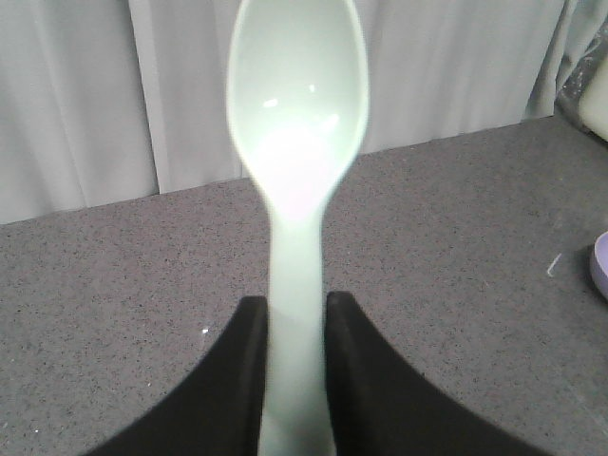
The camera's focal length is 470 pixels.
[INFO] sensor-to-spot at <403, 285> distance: 63 cm
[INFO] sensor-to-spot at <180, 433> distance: 6 cm
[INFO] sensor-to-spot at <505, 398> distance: 52 cm
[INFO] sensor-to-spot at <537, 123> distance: 92 cm
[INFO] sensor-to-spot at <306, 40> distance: 14 cm
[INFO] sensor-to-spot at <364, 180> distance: 78 cm
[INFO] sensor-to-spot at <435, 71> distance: 77 cm
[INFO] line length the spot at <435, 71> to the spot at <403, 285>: 37 cm
